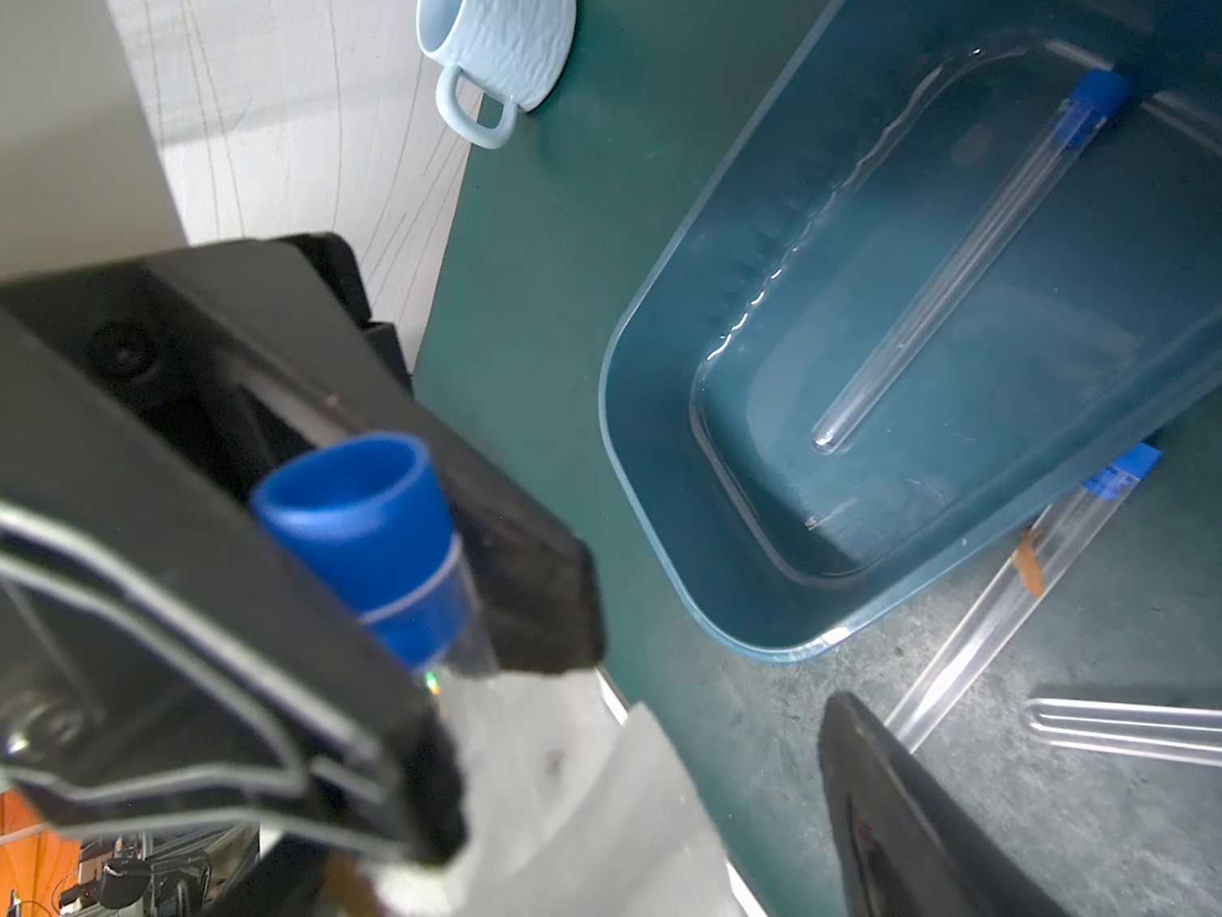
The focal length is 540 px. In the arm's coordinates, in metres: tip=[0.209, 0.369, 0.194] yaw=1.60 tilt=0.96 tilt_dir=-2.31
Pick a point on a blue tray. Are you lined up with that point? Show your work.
Blue tray: at (1202, 235)
Spot straight below the gripper: (957, 607)
Offset right in the image ≈ 0.079 m
Offset up in the image ≈ 0.118 m
Image right, in the arm's axes = (cos(yaw), sin(yaw)) = (cos(1.60), sin(1.60)) = (-0.029, 1.000)
Image up, in the arm's axes = (-sin(yaw), cos(yaw)) = (-1.000, -0.029)
Move = offset right × image right + offset up × image up = 0.079 × (-0.029, 1.000) + 0.118 × (-1.000, -0.029) = (-0.120, 0.076) m
Target = tip + move = (0.209, 0.369) + (-0.120, 0.076) = (0.089, 0.445) m
Length of the move = √((-0.120)² + 0.076²) = 0.142 m
Lined up (within 0.02 m)? 0.142 ≥ 0.02, so no
